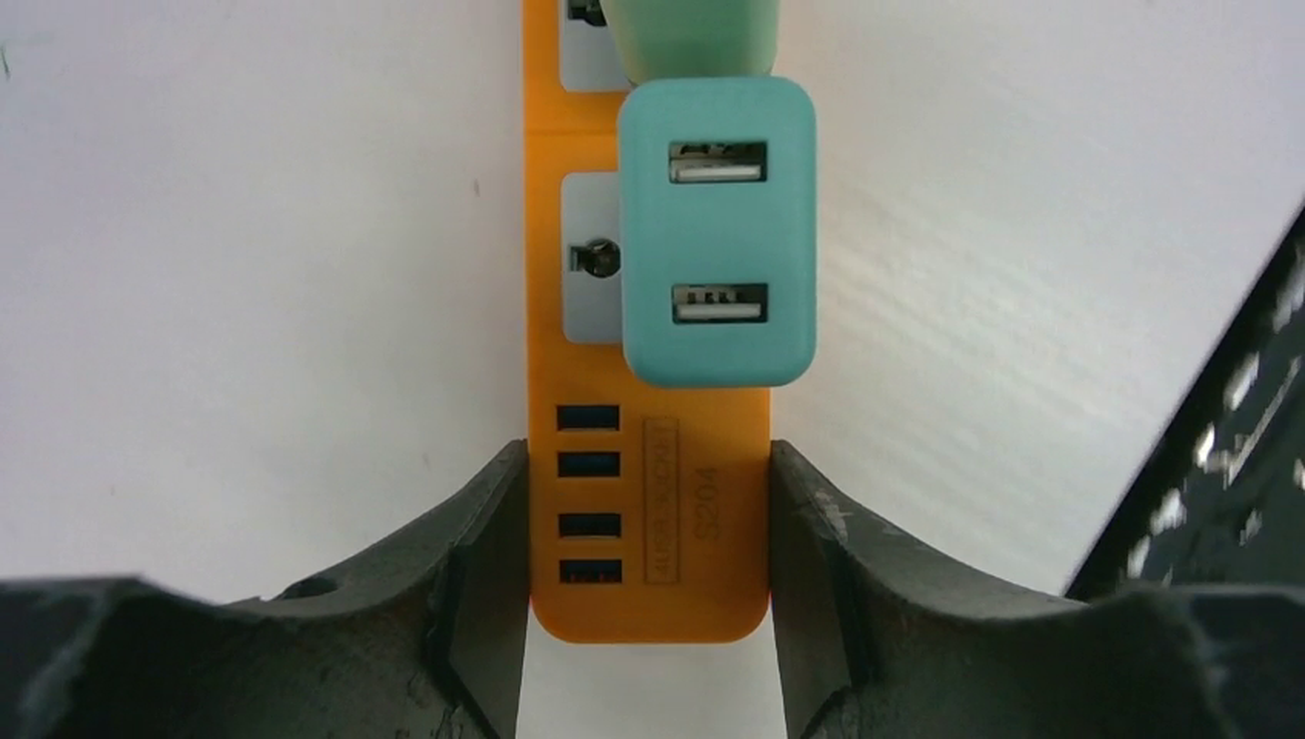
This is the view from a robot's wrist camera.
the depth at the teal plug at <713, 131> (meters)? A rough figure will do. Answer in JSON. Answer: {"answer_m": 0.10}
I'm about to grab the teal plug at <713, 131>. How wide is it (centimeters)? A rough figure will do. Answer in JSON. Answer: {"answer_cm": 3}
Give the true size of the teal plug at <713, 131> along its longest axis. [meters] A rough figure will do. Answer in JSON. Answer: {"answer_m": 0.04}
